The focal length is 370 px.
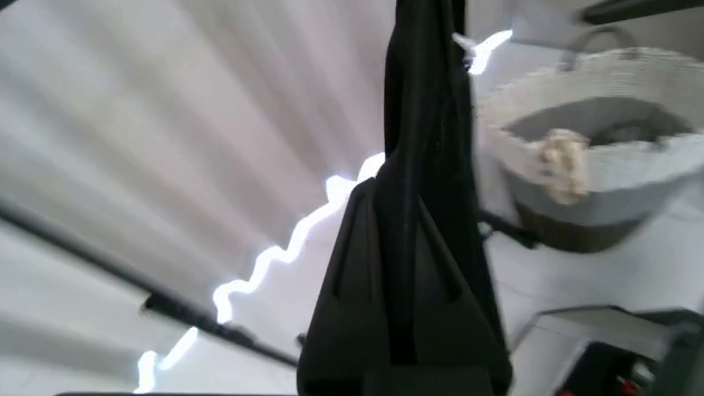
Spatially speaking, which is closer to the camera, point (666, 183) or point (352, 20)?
point (666, 183)

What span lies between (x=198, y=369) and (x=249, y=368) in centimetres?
20.0

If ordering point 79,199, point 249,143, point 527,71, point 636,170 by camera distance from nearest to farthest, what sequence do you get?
point 636,170 < point 79,199 < point 249,143 < point 527,71

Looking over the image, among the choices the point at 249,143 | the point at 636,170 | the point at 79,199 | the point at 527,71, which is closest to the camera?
the point at 636,170

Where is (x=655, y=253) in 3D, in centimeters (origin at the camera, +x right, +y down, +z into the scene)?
(83.7, 15.4, 99.6)

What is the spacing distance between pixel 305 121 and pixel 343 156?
0.23 m

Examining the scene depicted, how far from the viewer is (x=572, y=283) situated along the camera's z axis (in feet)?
3.37

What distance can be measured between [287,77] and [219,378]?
3.322 feet

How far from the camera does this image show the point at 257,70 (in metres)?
1.07

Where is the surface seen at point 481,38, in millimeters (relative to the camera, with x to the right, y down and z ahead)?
(563, -695, 1579)

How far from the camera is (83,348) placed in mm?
1112

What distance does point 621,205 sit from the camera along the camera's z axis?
85.2 centimetres

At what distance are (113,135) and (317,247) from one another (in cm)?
74.8

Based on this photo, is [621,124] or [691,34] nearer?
[621,124]

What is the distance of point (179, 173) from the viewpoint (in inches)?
41.97

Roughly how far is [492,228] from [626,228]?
36.1 cm

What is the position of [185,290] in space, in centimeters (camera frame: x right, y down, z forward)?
(-57.4, 32.1, 124.3)

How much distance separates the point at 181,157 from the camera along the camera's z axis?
1.04 m

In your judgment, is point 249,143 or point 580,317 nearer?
point 580,317

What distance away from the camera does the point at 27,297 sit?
947mm

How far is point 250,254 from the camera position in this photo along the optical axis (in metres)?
1.36

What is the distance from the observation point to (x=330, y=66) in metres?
1.21

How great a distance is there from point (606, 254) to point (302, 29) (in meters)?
1.11
